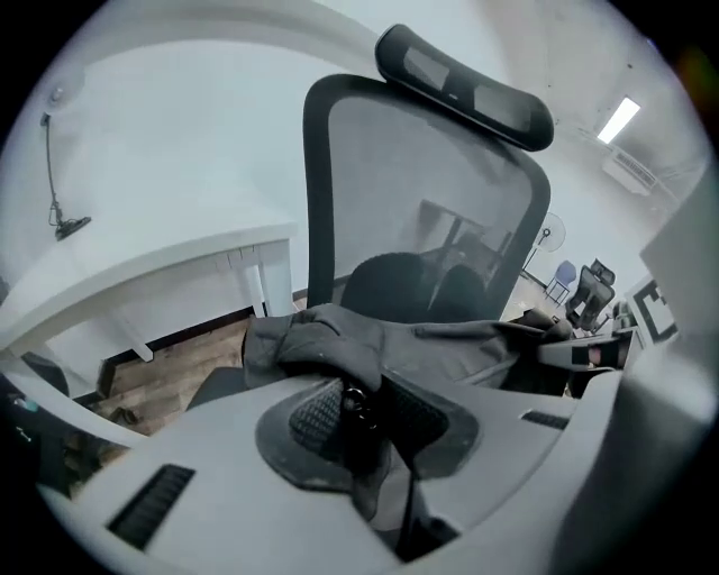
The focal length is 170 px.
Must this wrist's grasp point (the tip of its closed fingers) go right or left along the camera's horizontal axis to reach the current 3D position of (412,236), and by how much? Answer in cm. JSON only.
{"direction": "right", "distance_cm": 8.3}

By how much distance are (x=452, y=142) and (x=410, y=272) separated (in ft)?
0.842

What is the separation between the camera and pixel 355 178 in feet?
0.777

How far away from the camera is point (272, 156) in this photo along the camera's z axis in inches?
21.29

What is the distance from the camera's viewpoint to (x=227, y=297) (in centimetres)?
76.6

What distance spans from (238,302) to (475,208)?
3.525ft

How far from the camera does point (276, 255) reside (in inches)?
10.14

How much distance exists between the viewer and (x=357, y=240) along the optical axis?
0.268 metres

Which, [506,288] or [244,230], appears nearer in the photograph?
[244,230]

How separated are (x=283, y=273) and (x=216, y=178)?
1.876 ft

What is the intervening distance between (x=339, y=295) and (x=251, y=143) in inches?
27.11

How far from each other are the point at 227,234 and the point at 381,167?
24.2cm

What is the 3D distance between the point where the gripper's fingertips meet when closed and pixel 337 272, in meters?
0.190

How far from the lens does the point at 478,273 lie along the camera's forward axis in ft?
0.999

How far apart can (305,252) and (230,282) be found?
431mm

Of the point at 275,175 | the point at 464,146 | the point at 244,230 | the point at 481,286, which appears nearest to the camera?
the point at 244,230

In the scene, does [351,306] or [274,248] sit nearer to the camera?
[274,248]

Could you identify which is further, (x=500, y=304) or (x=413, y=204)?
(x=500, y=304)

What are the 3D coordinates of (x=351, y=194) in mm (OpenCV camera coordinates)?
(-12, -140, 244)

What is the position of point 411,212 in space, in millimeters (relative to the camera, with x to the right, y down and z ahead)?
(88, -121, 264)

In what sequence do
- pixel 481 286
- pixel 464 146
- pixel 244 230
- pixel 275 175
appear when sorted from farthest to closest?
pixel 275 175, pixel 481 286, pixel 464 146, pixel 244 230

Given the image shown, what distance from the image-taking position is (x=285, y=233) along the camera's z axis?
0.230m

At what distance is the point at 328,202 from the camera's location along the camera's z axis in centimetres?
24.2

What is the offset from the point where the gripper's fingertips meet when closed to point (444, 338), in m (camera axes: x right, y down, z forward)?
(0.085, 0.005, 0.059)

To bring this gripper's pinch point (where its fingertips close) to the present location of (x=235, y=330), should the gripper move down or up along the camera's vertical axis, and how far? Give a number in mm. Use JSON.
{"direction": "down", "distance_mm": 203}

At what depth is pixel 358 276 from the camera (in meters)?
0.286

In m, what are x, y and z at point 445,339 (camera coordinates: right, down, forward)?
(0.094, 0.060, 0.169)
